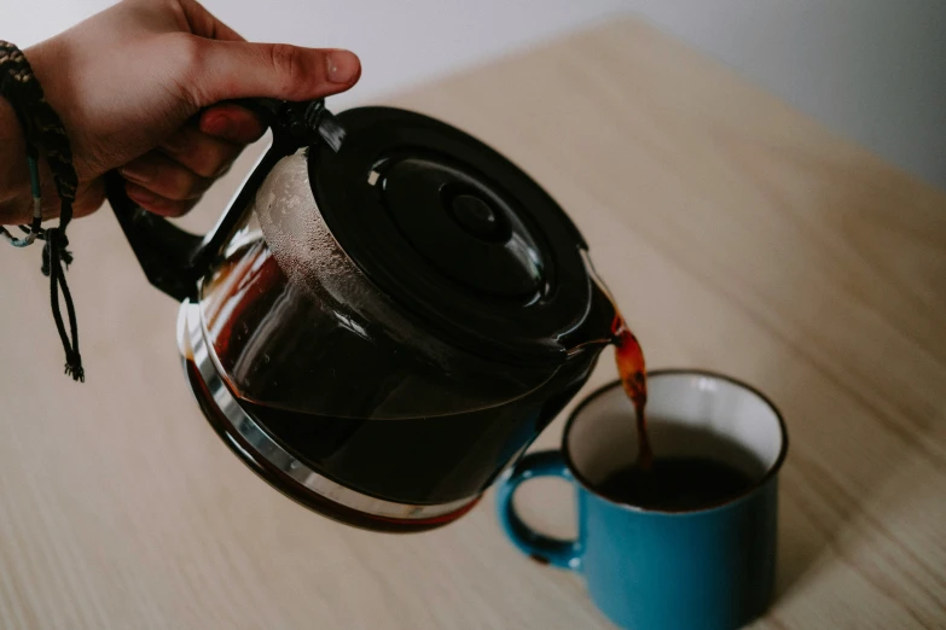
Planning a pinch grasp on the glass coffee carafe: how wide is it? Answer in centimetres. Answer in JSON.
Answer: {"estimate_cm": 15.3}
